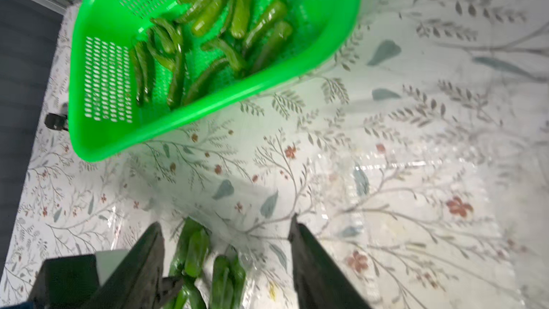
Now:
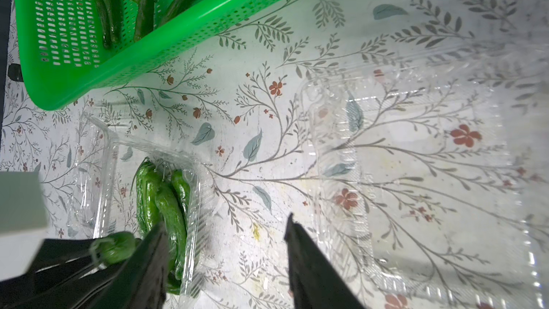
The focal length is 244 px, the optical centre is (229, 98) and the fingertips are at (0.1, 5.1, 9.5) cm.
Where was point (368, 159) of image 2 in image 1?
[375, 223]
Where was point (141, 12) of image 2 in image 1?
[175, 80]
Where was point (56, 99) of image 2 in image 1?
[97, 153]
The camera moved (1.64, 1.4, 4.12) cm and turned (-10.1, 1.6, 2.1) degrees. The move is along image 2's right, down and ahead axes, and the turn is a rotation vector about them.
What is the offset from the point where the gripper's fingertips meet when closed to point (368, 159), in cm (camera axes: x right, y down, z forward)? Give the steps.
Same point in image 1: (375, 223)
Lens distortion: small
Without the rotation = (375, 223) rotated by (10.1, -1.6, -2.1) degrees = (360, 167)
Parallax in x = 360 - 368 = -8 px, too small to triangulate
Depth by eye ~ 19.6 cm
Right of the camera ~ 11.2 cm
Down from the camera ~ 4.6 cm
From the fingertips = (right, down, depth) - fingertips = (11.2, 4.6, 19.6) - (0.1, 5.1, 9.5) = (11.1, -0.5, 10.1) cm
Between the fingers? no
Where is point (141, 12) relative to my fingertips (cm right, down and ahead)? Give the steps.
Same point in image 1: (175, 80)
Lens distortion: small, but non-square pixels can throw off triangulation
Depth by eye ~ 29.0 cm
Right of the camera ~ -10.4 cm
Down from the camera ~ -9.5 cm
From the fingertips = (right, down, depth) - fingertips = (-10.4, -9.5, 29.0) - (0.1, 5.1, 9.5) = (-10.5, -14.6, 19.5) cm
Between the fingers? no
